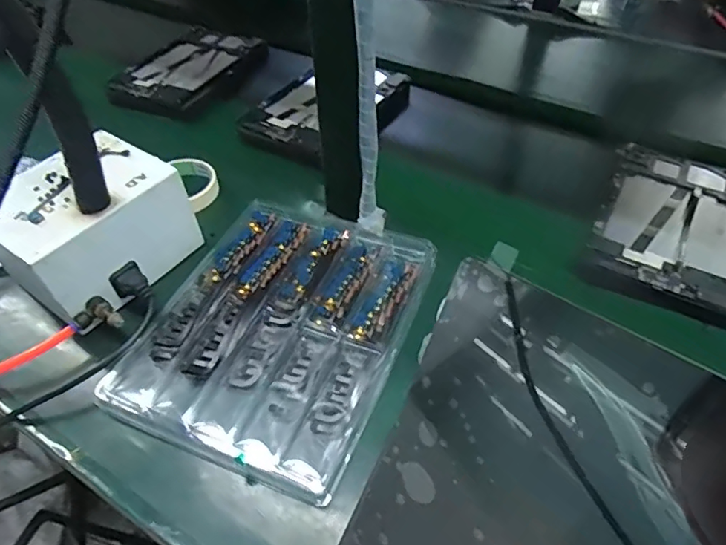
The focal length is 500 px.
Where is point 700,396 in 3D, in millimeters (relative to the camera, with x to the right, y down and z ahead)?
(235, 87, 350)

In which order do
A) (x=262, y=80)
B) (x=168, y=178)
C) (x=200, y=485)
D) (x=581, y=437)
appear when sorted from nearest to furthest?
(x=581, y=437)
(x=200, y=485)
(x=168, y=178)
(x=262, y=80)

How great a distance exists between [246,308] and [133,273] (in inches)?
4.52

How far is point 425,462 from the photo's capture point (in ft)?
0.734

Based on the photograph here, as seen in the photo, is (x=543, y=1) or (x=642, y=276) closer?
(x=642, y=276)

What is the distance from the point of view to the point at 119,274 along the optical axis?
483 millimetres

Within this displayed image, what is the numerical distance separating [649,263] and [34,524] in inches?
31.92

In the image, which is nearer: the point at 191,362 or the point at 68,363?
the point at 191,362

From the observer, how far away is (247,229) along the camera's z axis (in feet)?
1.822

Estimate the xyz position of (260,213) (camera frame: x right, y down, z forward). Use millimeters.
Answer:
(-117, -67, 571)

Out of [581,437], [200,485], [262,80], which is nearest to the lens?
[581,437]

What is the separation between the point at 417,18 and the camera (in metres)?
1.371

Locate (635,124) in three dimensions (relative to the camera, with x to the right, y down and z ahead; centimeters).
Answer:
(68.8, -37.3, 126.9)

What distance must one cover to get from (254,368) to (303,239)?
0.523ft

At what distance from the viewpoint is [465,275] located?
213mm

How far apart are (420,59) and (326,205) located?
1041mm

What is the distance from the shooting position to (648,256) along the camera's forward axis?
51.9 cm

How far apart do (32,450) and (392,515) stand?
2.113ft

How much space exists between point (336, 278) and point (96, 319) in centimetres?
23.5

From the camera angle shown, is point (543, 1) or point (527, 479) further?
point (543, 1)

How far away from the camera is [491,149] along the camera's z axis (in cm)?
105.1

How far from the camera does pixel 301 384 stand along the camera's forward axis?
44.0 cm

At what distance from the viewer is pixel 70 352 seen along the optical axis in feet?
1.631
